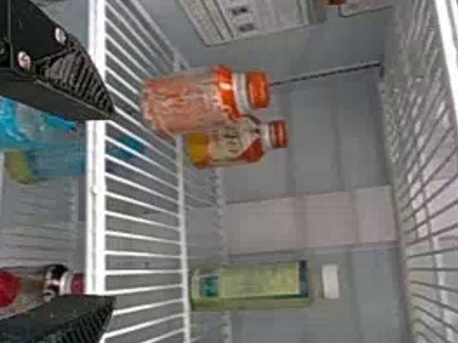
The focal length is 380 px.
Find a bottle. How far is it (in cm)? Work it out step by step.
Location: (195, 100)
Edge pixels: (143, 110), (269, 86)
Size in pixels = √((269 − 143)² + (110 − 86)²) = 128 px
Real size ≈ 13.1 cm
Depth = focal length × real size ÷ size in pixels = 380 × 13.1 ÷ 128 = 38.9 cm
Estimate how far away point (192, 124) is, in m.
0.39
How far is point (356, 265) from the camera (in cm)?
58.7
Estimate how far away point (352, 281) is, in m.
0.59
